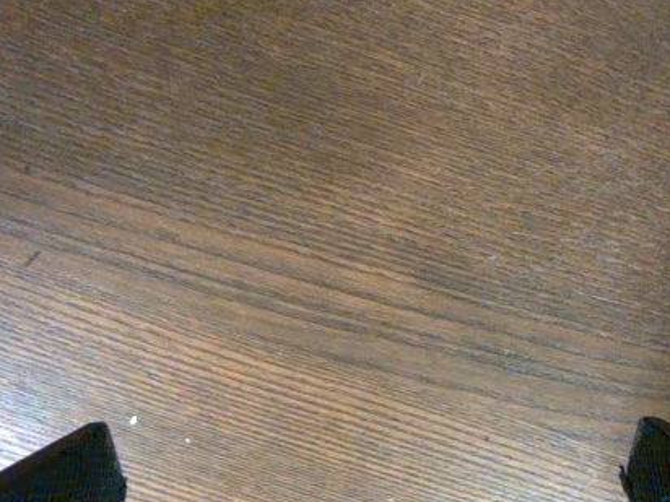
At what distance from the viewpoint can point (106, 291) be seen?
17.0cm

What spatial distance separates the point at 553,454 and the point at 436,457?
0.125 feet

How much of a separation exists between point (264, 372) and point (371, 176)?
0.07 meters

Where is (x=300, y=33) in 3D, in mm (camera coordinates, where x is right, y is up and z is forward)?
(-11, 68, 168)

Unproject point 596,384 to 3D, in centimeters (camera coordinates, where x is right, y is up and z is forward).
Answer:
(8.4, -4.3, 16.3)

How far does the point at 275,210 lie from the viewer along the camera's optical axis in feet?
0.55

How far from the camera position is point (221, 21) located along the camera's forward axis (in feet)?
0.56

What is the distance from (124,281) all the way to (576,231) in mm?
144

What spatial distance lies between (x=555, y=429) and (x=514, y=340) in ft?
0.10

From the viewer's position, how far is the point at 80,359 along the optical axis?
0.17 metres

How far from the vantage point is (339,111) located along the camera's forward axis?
16.8 centimetres

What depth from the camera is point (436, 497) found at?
0.17 meters

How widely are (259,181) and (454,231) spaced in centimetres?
6.3

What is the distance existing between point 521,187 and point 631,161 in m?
0.04

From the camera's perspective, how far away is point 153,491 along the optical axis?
169 mm

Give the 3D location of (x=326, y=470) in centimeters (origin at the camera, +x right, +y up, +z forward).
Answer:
(-0.3, -7.0, 16.7)

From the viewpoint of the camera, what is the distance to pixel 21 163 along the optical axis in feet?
0.56

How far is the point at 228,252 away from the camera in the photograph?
0.553 ft
